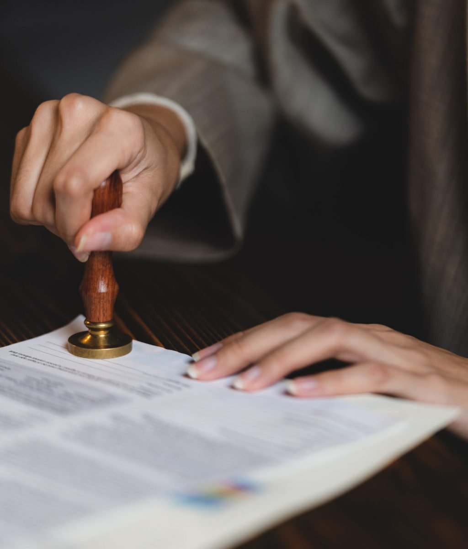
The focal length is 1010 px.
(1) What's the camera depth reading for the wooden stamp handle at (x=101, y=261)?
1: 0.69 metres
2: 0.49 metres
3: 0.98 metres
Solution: 2
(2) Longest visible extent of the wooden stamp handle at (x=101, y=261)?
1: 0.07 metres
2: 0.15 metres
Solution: 1
